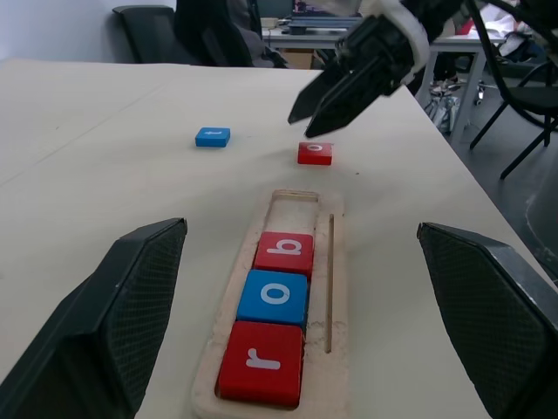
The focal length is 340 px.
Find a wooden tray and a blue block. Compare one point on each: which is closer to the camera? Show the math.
Wooden tray: at (293, 211), depth ≈ 23.2 cm
Blue block: at (274, 296), depth ≈ 15.6 cm
Depths: 15.6 < 23.2
Closer: blue block
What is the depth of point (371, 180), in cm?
27.1
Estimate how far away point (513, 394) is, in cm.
6.3
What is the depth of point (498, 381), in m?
0.07
